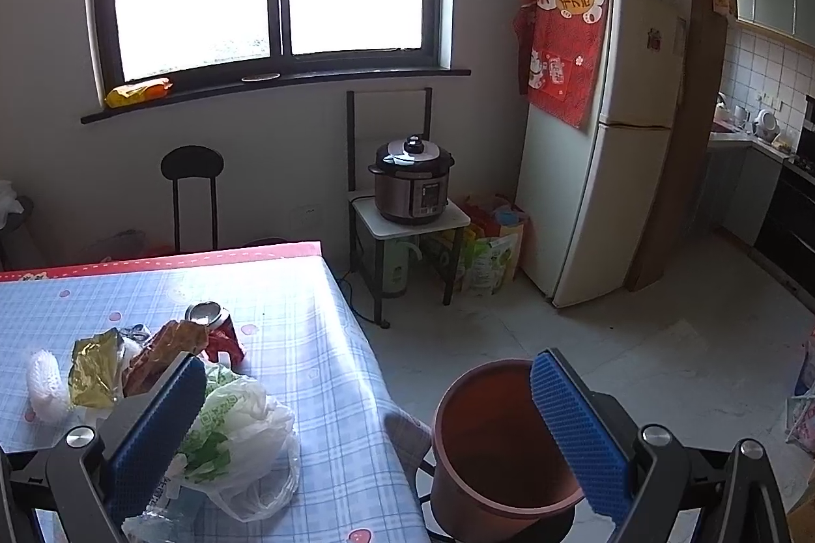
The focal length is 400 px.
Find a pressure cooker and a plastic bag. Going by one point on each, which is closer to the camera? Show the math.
Pressure cooker: pixel (412, 167), depth ≈ 131.4 cm
Plastic bag: pixel (238, 449), depth ≈ 36.7 cm
Compare the depths: 36.7 < 131.4
Closer: plastic bag
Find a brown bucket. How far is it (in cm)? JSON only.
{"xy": [503, 473], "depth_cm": 59.1}
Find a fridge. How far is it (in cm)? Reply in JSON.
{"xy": [586, 191], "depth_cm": 134.5}
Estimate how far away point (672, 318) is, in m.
1.526
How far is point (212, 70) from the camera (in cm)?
139.1
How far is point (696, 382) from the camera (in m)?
1.189
